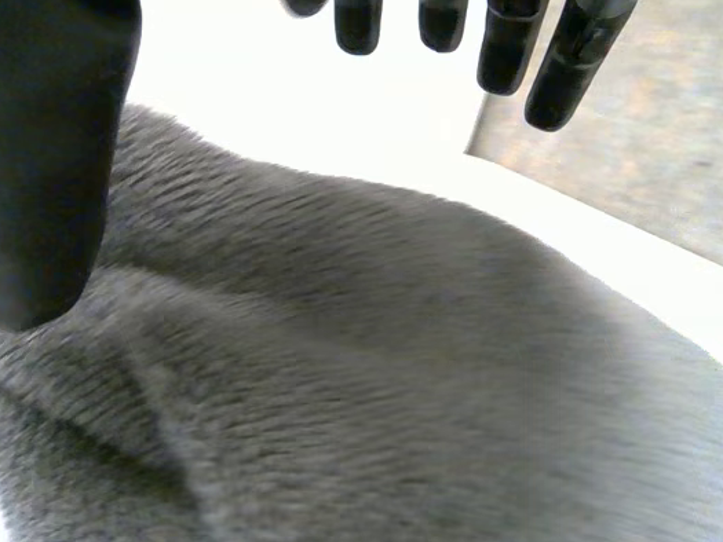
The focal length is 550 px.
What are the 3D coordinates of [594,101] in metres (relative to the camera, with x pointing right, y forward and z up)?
(0.324, 0.757, 0.237)

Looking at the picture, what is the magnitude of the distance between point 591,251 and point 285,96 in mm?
421

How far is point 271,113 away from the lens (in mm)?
706

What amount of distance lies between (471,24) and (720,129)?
14.67 inches

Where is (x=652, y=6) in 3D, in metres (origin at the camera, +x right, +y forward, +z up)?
(0.370, 0.688, 0.338)

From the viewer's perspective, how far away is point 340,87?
744 millimetres

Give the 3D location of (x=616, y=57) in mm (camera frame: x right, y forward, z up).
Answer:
(342, 728, 288)

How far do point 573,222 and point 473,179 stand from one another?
6.00 inches

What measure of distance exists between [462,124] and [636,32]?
11.11 inches

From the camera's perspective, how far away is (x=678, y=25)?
665mm

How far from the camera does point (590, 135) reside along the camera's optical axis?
0.77m

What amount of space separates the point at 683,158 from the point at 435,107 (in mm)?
352

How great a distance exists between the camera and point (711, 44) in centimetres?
63.7

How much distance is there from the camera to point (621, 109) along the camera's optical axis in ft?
2.39

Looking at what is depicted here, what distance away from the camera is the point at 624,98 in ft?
2.37

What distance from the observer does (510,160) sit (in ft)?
2.88

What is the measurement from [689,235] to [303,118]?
0.51 m

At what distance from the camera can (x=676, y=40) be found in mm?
668
